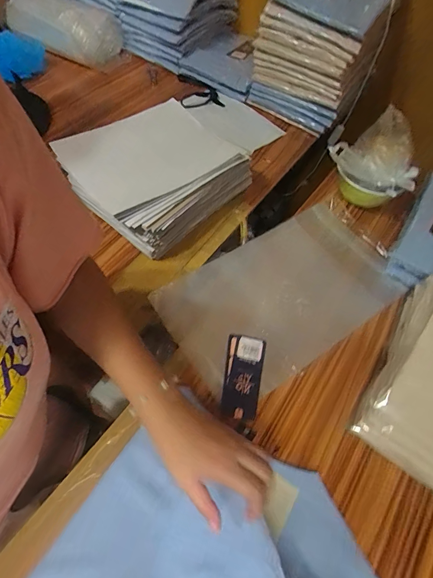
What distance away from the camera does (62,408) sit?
0.442 m

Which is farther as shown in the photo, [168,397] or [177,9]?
[177,9]

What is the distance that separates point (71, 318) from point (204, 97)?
2.426 feet

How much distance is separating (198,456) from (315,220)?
0.497 meters

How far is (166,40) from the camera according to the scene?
86.7 cm

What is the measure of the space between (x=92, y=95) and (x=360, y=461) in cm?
105.1

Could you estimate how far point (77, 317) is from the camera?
37.8 cm

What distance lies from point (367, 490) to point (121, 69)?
112.1 cm

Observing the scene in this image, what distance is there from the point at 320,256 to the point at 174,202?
284mm

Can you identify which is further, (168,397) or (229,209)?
(229,209)

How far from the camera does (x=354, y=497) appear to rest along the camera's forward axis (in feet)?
1.404

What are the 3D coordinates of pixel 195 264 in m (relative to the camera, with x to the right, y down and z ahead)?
(-0.036, -0.042, 0.586)

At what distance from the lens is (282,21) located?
2.229ft

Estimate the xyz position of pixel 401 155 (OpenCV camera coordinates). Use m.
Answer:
(0.328, -0.237, 0.602)

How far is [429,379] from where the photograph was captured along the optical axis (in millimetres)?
377

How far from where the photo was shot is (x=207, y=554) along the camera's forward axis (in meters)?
0.358

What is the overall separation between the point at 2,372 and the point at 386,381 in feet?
1.237

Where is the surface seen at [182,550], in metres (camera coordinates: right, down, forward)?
(-0.036, 0.279, 0.362)

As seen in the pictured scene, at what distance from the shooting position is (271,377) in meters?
0.477

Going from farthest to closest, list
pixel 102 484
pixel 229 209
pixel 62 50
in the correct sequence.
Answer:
pixel 62 50
pixel 229 209
pixel 102 484

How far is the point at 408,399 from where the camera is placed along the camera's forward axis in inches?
14.67

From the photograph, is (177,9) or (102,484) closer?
(102,484)

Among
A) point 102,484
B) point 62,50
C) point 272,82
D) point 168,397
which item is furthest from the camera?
point 62,50
